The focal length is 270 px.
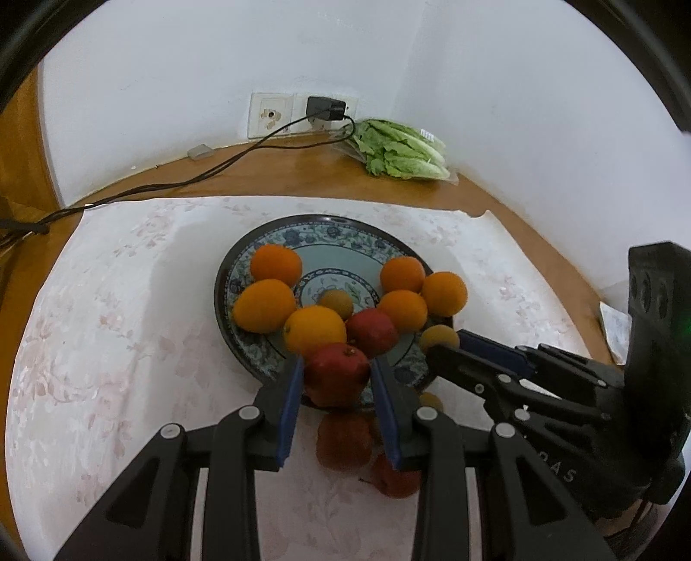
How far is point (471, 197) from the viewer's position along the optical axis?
1.500 feet

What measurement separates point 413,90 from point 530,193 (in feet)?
1.270

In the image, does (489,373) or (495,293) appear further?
(495,293)

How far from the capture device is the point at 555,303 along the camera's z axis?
0.274 m

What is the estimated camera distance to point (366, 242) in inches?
9.59

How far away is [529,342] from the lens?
0.222m

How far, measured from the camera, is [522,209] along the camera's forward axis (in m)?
0.484

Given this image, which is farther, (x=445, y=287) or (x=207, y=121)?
(x=207, y=121)

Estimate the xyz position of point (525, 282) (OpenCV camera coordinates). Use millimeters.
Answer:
(251, -18, 288)

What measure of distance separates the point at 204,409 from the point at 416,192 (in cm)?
40.6

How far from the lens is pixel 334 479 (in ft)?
0.401

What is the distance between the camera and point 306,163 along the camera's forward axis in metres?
0.371

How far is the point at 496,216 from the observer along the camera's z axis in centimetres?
43.7

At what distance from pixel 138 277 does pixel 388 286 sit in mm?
202

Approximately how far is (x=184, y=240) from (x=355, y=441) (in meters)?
0.214

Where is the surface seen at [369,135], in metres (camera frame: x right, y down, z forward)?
(0.056, -0.275, 0.393)

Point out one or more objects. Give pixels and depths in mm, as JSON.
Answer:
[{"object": "small yellow fruit", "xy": [338, 302], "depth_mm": 172}, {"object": "yellowish fruit", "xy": [439, 339], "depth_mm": 147}, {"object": "blue-patterned plate", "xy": [332, 235], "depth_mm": 241}, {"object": "charger", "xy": [324, 108], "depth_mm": 390}, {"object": "red apple", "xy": [371, 332], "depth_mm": 157}, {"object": "bagged lettuce", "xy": [401, 149], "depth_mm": 391}]
